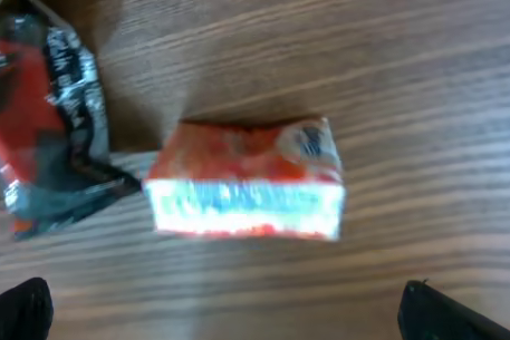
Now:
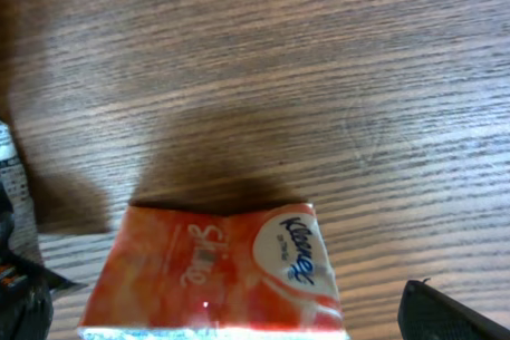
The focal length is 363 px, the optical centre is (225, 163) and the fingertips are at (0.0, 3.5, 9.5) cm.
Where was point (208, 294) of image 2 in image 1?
[238, 164]
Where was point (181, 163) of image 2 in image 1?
[219, 84]
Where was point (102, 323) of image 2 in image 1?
[160, 177]
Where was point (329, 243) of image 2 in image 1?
[345, 159]
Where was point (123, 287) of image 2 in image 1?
[176, 160]
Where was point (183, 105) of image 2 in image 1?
[221, 33]
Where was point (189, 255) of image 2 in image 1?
[225, 146]
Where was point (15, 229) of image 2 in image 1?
[94, 138]
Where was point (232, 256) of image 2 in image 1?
[258, 146]
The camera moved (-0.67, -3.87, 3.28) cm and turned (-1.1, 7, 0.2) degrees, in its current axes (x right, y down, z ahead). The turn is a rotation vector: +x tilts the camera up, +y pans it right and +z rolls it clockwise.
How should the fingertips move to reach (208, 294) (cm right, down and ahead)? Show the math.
Match in image 1: (238, 164)
Lens distortion: small
Without the rotation = (238, 164) rotated by (1.1, -7, -0.2) degrees = (194, 157)
Parallax in y = 157 − 294 = -137 px
Pixels from centre = 157 − 163 = -6 px
Depth = (focal length × move down − pixels from centre × move ahead) ÷ parallax = (363 × (-3.87) − (-6) × 3.28) ÷ (-137) = (-1404.81 − (-19.68)) ÷ (-137) = -1385.13 ÷ (-137) = 10.1 cm
Right of the camera = (x − centre x) × depth ÷ focal length = (208 − 225) × 10.1 ÷ 363 = -0.5 cm
Down from the camera = (y − centre y) × depth ÷ focal length = (294 − 163) × 10.1 ÷ 363 = 3.6 cm
Offset = (right, down, depth) − fingertips = (-0.5, 3.6, 10.1) − (0.0, 3.5, 9.5) = (-0.5, 0.1, 0.6) cm
Would the fingertips close on that exact spot? yes
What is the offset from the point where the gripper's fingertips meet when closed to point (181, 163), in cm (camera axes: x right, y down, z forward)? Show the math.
Match in image 1: (219, 84)
Lens distortion: small
Without the rotation = (219, 84) rotated by (1.1, -7, -0.2) degrees = (174, 76)
Parallax in y = 76 − 163 = -87 px
Pixels from centre = 76 − 163 = -87 px
Depth = (focal length × move down − pixels from centre × move ahead) ÷ parallax = (363 × (-3.87) − (-87) × 3.28) ÷ (-87) = (-1404.81 − (-285.36)) ÷ (-87) = -1119.45 ÷ (-87) = 12.9 cm
Right of the camera = (x − centre x) × depth ÷ focal length = (181 − 225) × 12.9 ÷ 363 = -1.6 cm
Down from the camera = (y − centre y) × depth ÷ focal length = (163 − 163) × 12.9 ÷ 363 = 0.0 cm
Offset = (right, down, depth) − fingertips = (-1.6, 0.0, 12.9) − (0.0, 3.5, 9.5) = (-1.6, -3.5, 3.4) cm
Would the fingertips close on that exact spot? no
